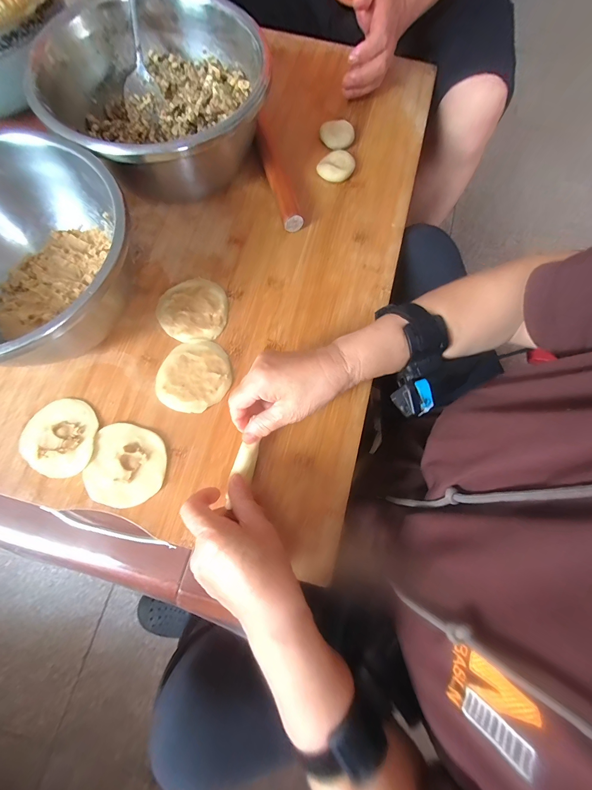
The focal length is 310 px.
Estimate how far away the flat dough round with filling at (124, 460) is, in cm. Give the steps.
Opposite edges: (124, 422), (124, 509)
True span ≈ 8.7 cm
Span in the image = 509 - 422 = 87 px
Depth = focal length · true span / span in the image = 310 · 8.7 / 87 = 31.0 cm
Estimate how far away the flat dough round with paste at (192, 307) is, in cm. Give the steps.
Opposite edges: (155, 310), (228, 310)
True span ≈ 8.4 cm
Span in the image = 228 - 155 = 73 px
Depth = focal length · true span / span in the image = 310 · 8.4 / 73 = 35.7 cm
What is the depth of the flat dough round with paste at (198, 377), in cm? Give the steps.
Opposite edges: (155, 377), (232, 377)
True span ≈ 8.4 cm
Span in the image = 232 - 155 = 77 px
Depth = focal length · true span / span in the image = 310 · 8.4 / 77 = 33.8 cm
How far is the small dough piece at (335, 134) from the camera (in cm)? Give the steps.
Opposite edges: (319, 134), (355, 134)
True span ≈ 5.0 cm
Span in the image = 355 - 319 = 36 px
Depth = focal length · true span / span in the image = 310 · 5.0 / 36 = 43.1 cm
